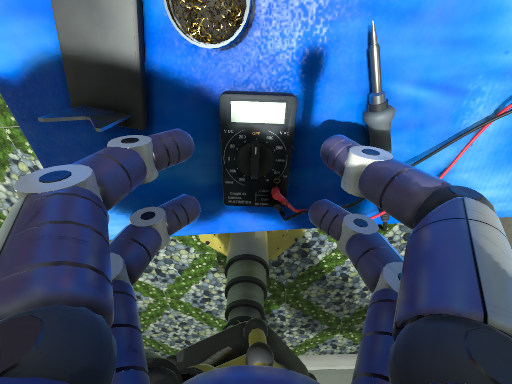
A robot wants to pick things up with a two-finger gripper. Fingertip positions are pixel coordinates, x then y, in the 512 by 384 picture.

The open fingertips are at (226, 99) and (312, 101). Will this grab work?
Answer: No

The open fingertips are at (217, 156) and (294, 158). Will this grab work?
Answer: Yes

